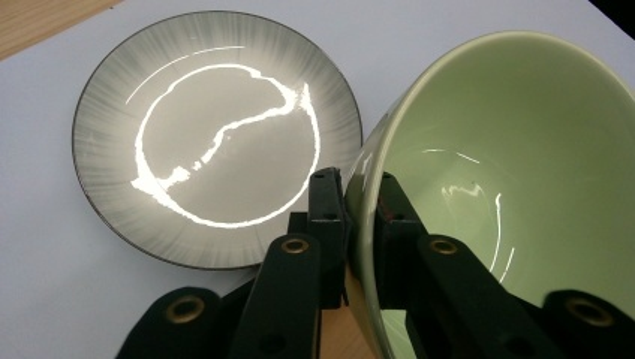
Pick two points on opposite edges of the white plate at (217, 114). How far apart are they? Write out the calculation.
True span ~ 18.0 cm
Opposite edges: (115, 231), (300, 36)
Span in pixels = sqrt((300 - 115)**2 + (231 - 36)**2) = 269 px
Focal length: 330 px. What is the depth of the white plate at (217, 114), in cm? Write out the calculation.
Distance from the camera = focal length * true span / span in pixels = 330 * 18.0 / 269 = 22.1 cm
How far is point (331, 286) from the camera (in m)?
0.076
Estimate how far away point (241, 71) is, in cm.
24.5
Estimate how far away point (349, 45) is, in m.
0.282
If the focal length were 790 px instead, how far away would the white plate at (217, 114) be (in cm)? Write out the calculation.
Distance from the camera = focal length * true span / span in pixels = 790 * 18.0 / 269 = 52.9 cm
